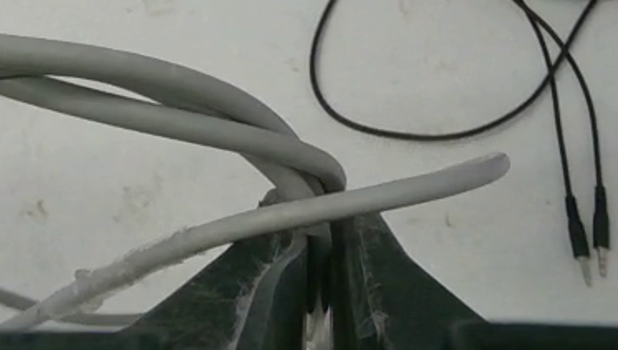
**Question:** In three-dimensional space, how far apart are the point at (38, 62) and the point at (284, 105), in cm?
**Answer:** 34.4 cm.

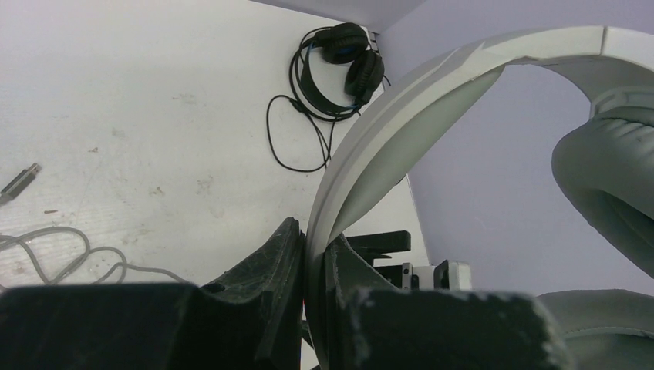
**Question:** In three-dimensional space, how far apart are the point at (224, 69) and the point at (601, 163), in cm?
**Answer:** 57.7 cm.

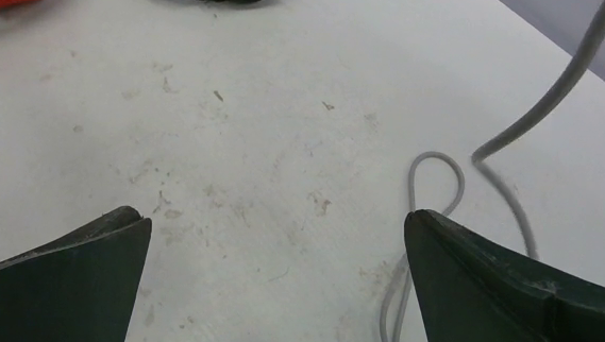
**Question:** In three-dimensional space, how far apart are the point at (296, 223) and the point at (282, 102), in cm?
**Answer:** 11.1 cm.

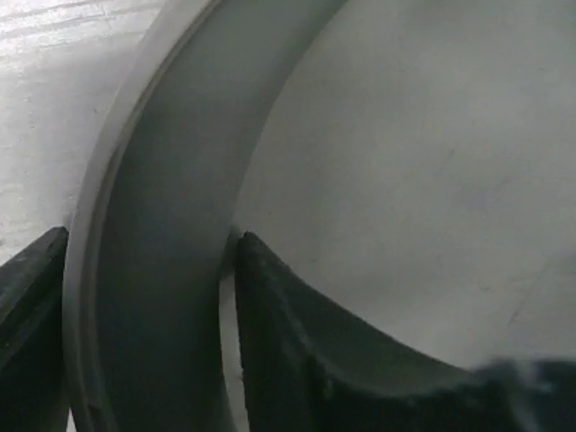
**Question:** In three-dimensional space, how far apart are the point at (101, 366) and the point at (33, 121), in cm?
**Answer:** 5.6 cm.

